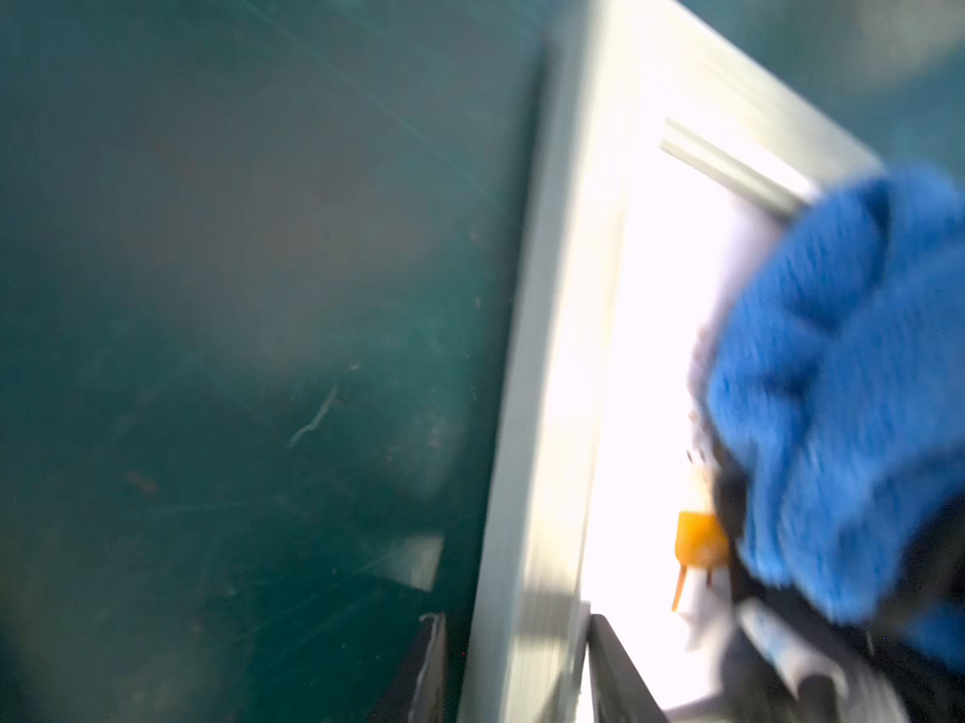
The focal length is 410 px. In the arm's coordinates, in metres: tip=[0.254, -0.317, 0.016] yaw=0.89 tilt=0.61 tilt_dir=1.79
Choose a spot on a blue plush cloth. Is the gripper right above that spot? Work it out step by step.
Blue plush cloth: pixel (886, 390)
Spot straight below the gripper: (518, 603)
Offset right in the image: about 0.067 m
Offset up in the image: about 0.048 m
Image right, in the arm's axes = (cos(yaw), sin(yaw)) = (cos(0.89), sin(0.89)) = (0.629, 0.777)
Image up, in the arm's axes = (-sin(yaw), cos(yaw)) = (-0.777, 0.629)
Move = offset right * image right + offset up * image up = 0.067 * (0.629, 0.777) + 0.048 * (-0.777, 0.629) = (0.005, 0.082) m
Target = tip + move = (0.254, -0.317) + (0.005, 0.082) = (0.259, -0.235) m
Length of the move = sqrt(0.005^2 + 0.082^2) = 0.082 m
Lined up (within 0.02 m)? 0.082 >= 0.02, so no
